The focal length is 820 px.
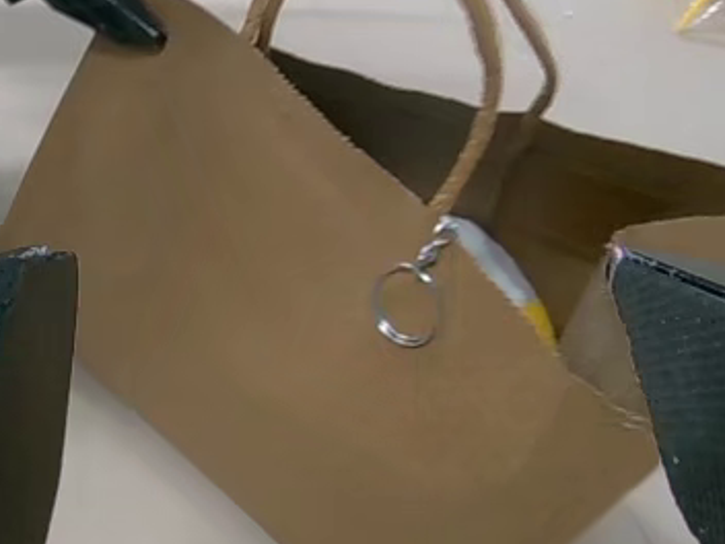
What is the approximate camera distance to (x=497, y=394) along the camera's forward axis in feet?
0.71

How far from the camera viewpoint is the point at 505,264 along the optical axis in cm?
31.6

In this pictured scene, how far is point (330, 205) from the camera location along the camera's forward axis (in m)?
0.23

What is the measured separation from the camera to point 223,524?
0.846ft

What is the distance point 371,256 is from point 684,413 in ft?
0.45

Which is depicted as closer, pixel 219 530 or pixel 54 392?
pixel 54 392

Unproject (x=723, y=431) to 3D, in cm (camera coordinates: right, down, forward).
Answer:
(3.5, 1.5, 8.6)

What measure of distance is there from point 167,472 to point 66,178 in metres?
0.10

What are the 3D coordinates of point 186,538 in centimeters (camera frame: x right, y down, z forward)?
(-5.4, 8.2, 25.3)

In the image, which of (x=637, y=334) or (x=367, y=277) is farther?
(x=367, y=277)

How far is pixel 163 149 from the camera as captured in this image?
0.797 feet

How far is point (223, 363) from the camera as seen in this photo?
0.25 m

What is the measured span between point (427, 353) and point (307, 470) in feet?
0.18

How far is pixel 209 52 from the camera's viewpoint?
0.760 feet

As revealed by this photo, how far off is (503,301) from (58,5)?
6.49 inches

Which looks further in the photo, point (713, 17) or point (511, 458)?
point (713, 17)

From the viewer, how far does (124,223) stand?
25.4cm
